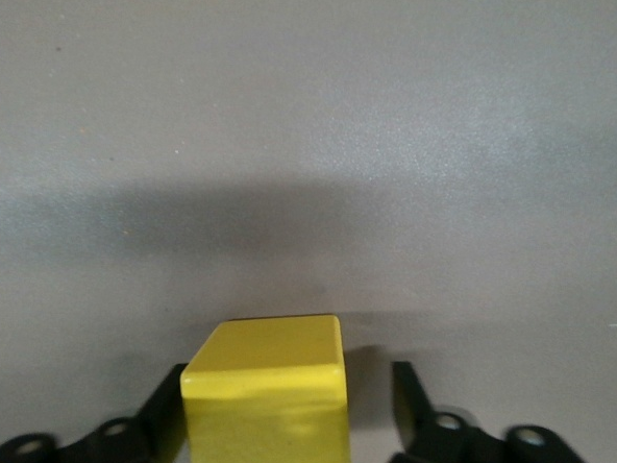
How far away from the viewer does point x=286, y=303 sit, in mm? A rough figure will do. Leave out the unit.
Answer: 167
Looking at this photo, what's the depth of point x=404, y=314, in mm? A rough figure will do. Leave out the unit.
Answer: 166
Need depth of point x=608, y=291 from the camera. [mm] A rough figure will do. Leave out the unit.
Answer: 161
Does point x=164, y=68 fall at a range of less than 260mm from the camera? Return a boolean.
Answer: True
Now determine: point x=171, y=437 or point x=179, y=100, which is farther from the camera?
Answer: point x=179, y=100
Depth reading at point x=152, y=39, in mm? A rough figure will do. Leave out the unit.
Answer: 158
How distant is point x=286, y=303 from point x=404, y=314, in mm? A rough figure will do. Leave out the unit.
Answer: 49
